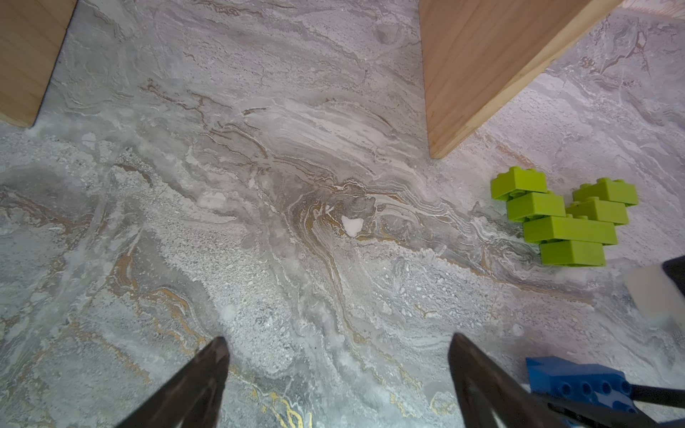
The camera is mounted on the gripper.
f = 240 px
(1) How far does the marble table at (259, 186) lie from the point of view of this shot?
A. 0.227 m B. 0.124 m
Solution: A
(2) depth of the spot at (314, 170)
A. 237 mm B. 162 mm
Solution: A
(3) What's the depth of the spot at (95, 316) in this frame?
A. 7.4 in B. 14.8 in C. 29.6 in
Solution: A
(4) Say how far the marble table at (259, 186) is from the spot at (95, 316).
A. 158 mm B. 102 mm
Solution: A
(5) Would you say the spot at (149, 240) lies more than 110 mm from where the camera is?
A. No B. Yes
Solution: B
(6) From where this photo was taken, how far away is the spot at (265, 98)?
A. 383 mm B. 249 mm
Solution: B
